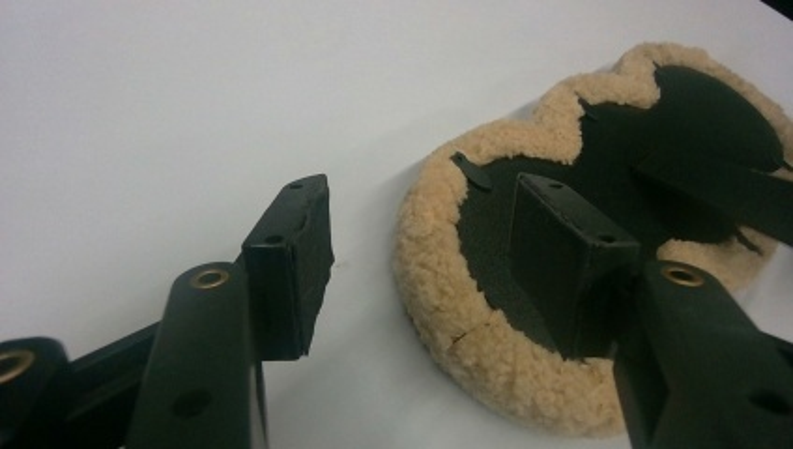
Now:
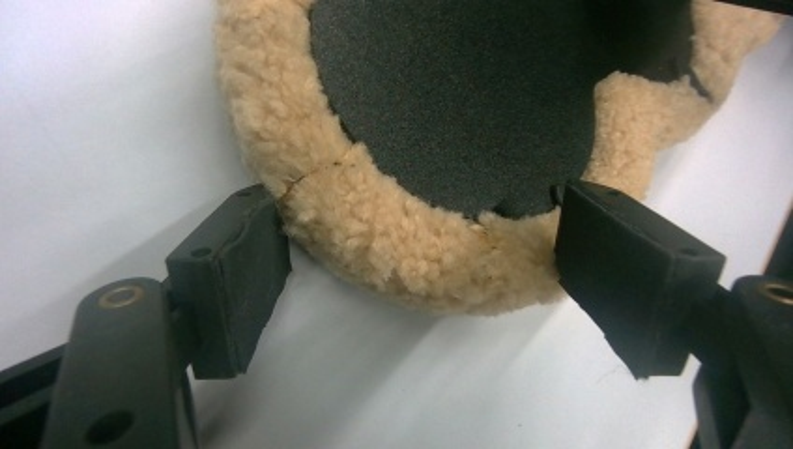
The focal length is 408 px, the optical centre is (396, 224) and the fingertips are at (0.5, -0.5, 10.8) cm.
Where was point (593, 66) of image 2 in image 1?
[652, 236]
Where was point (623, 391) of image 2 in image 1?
out of view
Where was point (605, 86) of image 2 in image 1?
[664, 251]
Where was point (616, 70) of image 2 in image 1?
[671, 238]
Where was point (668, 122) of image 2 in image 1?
[725, 276]
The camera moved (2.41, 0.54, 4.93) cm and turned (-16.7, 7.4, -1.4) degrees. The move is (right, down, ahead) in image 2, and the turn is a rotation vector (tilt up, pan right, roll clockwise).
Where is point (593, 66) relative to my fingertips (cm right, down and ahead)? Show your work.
Match in image 1: (652, 236)
Lens distortion: small
With the camera's turn undone = (652, 236) rotated by (16.7, -7.4, 1.4) degrees = (591, 123)
Parallax in y = 123 - 66 = 57 px
Pixels from centre = 123 - 224 = -101 px
Depth = (focal length * move down - pixels from centre * move ahead) / parallax = (408 * 0.54 - (-101) * 4.93) / 57 = (220.32 - (-497.93)) / 57 = 718.25 / 57 = 12.6 cm
Right of the camera = (x - centre x) * depth / focal length = (593 - 396) * 12.6 / 408 = 6.1 cm
Down from the camera = (y - centre y) * depth / focal length = (66 - 224) * 12.6 / 408 = -4.9 cm
From the fingertips = (right, down, depth) - fingertips = (6.1, -4.9, 12.6) - (0.5, -0.5, 10.8) = (5.6, -4.4, 1.8) cm
Is that point where the fingertips would close? no
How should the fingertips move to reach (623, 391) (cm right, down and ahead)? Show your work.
Match in image 1: out of view, so can't triangulate
Depth ≈ 13.7 cm
Right of the camera = (x - centre x) * depth / focal length = (623 - 396) * 13.7 / 408 = 7.6 cm
Down from the camera = (y - centre y) * depth / focal length = (391 - 224) * 13.7 / 408 = 5.6 cm
From the fingertips = (right, down, depth) - fingertips = (7.6, 5.6, 13.7) - (0.5, -0.5, 10.8) = (7.1, 6.1, 2.9) cm
Is that point where the fingertips would close? no
